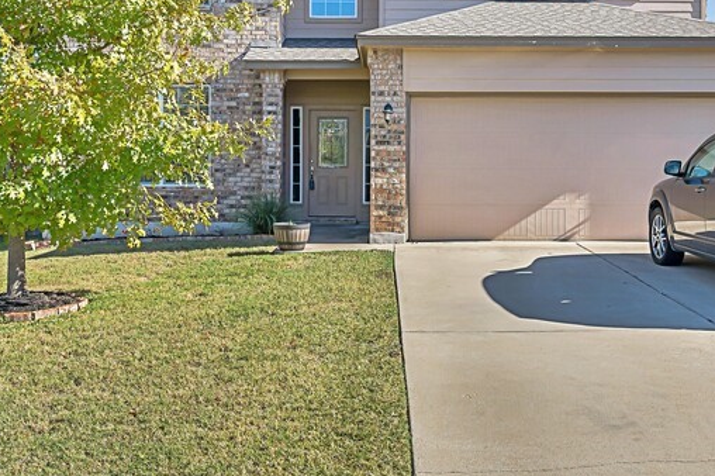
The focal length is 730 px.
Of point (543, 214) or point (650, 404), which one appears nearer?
point (650, 404)

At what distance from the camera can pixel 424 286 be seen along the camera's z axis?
813 centimetres

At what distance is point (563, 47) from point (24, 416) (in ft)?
30.8

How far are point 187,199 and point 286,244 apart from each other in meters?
4.12

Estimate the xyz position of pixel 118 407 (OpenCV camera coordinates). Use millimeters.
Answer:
(-1454, 1029, 4587)

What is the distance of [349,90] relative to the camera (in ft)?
48.7

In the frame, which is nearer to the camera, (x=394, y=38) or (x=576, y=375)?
(x=576, y=375)

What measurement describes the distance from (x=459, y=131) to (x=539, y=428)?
26.5ft

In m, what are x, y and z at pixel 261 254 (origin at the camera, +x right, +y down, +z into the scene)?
(-1.40, 0.22, 10.80)

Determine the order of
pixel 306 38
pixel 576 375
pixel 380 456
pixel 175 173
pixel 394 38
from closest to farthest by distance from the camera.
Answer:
pixel 380 456, pixel 576 375, pixel 175 173, pixel 394 38, pixel 306 38

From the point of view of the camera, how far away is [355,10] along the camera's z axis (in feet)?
48.0

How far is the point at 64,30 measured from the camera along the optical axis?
23.1ft

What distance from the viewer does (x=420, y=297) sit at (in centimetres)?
753

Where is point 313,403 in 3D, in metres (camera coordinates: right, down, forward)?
(-0.26, 1.01, 4.55)

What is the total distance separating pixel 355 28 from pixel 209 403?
1140 centimetres

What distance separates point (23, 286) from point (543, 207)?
25.3 ft

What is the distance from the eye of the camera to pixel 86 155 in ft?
23.7

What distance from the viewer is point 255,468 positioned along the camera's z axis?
3.69 meters

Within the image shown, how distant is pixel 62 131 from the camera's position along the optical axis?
270 inches

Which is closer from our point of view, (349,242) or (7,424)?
(7,424)

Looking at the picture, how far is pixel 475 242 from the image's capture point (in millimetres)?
11613

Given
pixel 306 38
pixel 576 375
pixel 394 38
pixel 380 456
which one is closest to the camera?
pixel 380 456

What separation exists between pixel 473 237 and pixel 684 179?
3931mm
